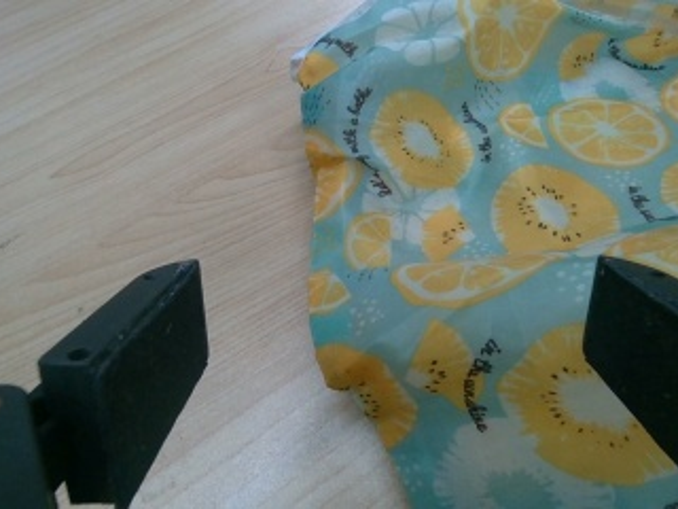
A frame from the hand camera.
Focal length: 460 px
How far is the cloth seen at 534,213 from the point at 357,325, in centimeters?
10 centimeters
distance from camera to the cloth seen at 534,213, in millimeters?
196 millimeters
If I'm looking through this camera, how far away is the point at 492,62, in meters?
0.22 meters
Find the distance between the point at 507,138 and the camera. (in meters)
0.21 meters
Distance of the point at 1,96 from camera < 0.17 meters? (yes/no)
no
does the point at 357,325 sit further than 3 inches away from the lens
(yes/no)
yes
